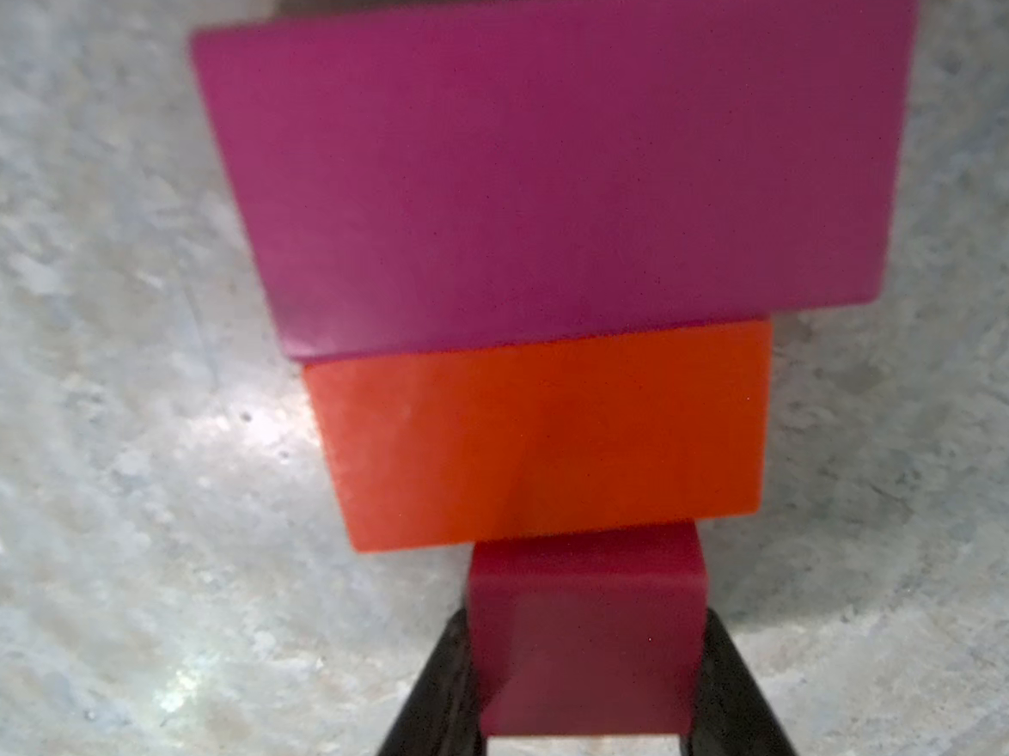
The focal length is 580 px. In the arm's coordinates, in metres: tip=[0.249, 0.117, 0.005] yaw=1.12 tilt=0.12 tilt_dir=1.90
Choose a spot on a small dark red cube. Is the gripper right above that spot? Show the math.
Small dark red cube: pixel (588, 604)
Where the gripper would land: (582, 678)
Offset right in the picture ~ 0.000 m
Offset up in the picture ~ 0.025 m
Picture right, in the arm's axes = (cos(yaw), sin(yaw)) = (cos(1.12), sin(1.12)) = (0.436, 0.900)
Picture up, in the arm's axes = (-sin(yaw), cos(yaw)) = (-0.900, 0.436)
Move = offset right * picture right + offset up * picture up = 0.000 * (0.436, 0.900) + 0.025 * (-0.900, 0.436) = (-0.023, 0.011) m
Goal = tip + move = (0.249, 0.117) + (-0.023, 0.011) = (0.226, 0.128) m
Distance to move = sqrt((-0.023)**2 + 0.011**2) = 0.025 m
Lined up (within 0.02 m)? 0.025 >= 0.02, so no
